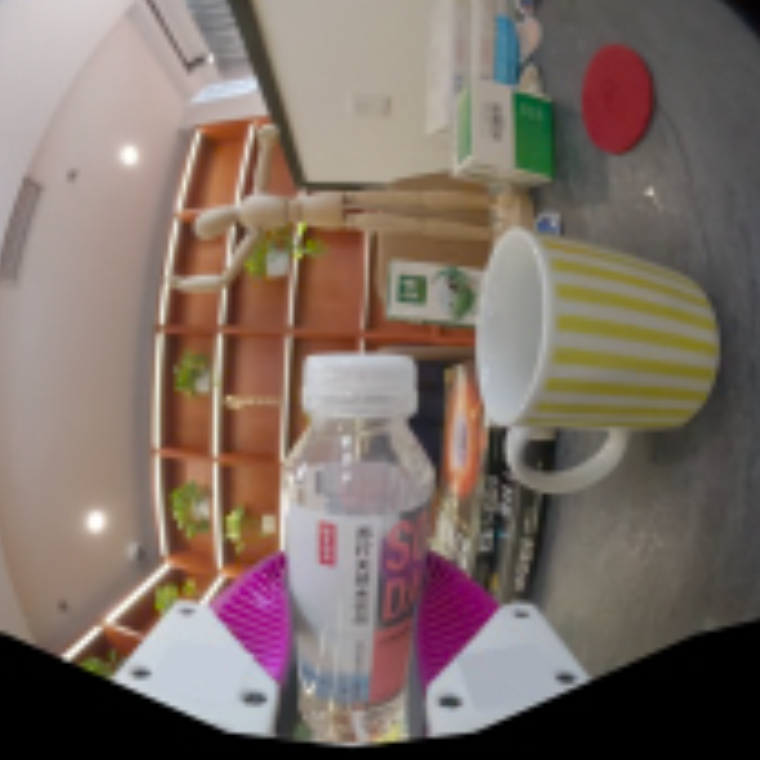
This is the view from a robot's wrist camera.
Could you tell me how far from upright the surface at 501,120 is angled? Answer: About 0 deg.
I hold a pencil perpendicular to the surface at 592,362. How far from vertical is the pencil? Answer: About 87 deg.
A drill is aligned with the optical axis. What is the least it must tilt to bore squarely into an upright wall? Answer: About 2 deg.
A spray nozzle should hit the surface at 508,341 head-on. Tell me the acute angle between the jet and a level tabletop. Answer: About 20 deg.
